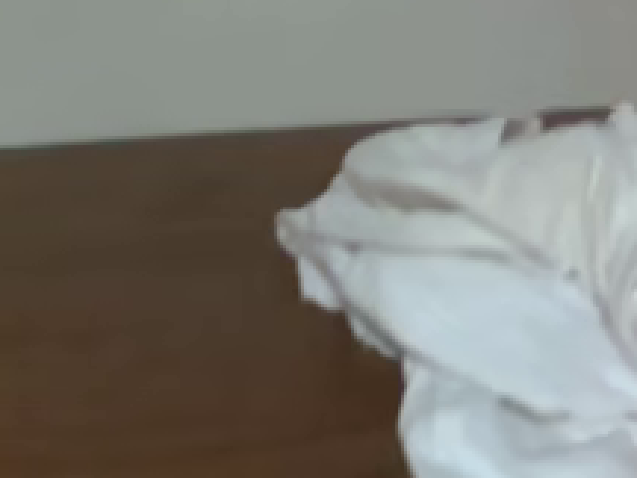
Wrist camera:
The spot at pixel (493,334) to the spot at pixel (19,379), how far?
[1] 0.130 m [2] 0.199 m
2
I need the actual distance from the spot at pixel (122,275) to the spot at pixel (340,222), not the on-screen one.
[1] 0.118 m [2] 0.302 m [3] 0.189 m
1
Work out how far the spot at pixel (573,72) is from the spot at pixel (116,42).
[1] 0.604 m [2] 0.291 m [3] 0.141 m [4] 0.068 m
2
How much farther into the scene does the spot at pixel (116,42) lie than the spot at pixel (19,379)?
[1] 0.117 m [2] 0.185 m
2
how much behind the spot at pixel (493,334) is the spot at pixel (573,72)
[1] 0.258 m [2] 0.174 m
1
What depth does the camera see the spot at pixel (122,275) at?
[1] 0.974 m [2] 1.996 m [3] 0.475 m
3
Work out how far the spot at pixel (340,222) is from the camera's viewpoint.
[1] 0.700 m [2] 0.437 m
2
